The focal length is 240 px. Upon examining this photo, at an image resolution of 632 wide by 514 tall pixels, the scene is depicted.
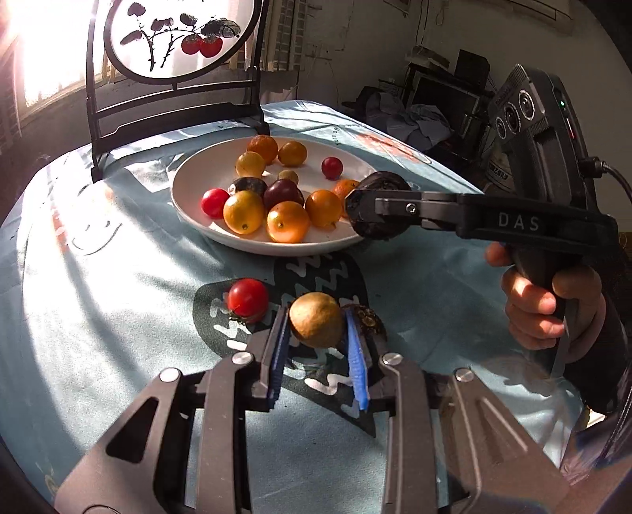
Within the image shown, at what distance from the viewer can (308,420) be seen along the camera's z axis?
12.5 cm

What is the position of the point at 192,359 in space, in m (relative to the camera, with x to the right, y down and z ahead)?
(-0.085, 0.075, 0.140)

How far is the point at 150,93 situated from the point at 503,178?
1776mm

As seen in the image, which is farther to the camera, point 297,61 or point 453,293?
point 297,61

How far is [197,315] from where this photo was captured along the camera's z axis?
0.17 meters

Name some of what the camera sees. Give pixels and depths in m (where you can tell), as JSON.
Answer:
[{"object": "black-framed round screen", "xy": [174, 36]}, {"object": "dark fruit", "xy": [369, 317]}, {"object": "brown round fruit", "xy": [316, 324], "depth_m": 0.114}, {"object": "light blue cloth", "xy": [99, 315]}, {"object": "white plate", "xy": [189, 212]}, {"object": "red cherry tomato", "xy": [247, 296], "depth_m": 0.159}]

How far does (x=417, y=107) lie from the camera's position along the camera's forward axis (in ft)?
3.78

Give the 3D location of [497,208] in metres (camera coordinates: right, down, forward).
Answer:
(0.074, -0.017, 0.078)

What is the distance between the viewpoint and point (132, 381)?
0.371ft

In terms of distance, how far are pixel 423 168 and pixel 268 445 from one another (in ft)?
1.58

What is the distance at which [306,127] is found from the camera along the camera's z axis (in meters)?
0.49

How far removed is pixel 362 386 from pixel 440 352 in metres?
0.14

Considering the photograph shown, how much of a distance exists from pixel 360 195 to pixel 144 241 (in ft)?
0.69

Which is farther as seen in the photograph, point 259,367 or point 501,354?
point 501,354

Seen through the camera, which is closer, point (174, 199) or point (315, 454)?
point (315, 454)

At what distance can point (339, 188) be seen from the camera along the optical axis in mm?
253

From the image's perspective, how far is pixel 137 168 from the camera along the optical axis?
0.943 ft

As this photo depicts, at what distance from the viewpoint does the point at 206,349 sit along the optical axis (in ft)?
0.48
